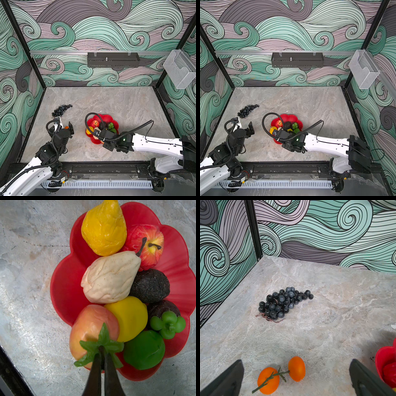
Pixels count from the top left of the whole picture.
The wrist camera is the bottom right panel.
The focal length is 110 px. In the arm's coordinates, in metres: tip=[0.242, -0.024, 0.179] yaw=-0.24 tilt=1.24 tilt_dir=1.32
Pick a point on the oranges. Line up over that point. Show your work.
Oranges: pixel (270, 382)
Going straight down, the gripper lands at: (292, 393)
Error right in the image ~ -0.044 m
Error up in the image ~ 0.014 m
Image right, in the arm's axes = (cos(yaw), sin(yaw)) = (cos(-0.24), sin(-0.24)) = (0.971, -0.238)
Image up, in the arm's axes = (-sin(yaw), cos(yaw)) = (0.238, 0.971)
Move = error right * image right + error up * image up = -0.044 * (0.971, -0.238) + 0.014 * (0.238, 0.971) = (-0.039, 0.024) m
New position = tip + move = (0.242, -0.024) + (-0.039, 0.024) = (0.203, 0.000) m
Distance to move = sqrt((-0.039)**2 + 0.024**2) = 0.046 m
Lined up to begin with (within 0.02 m)? 0.046 >= 0.02, so no
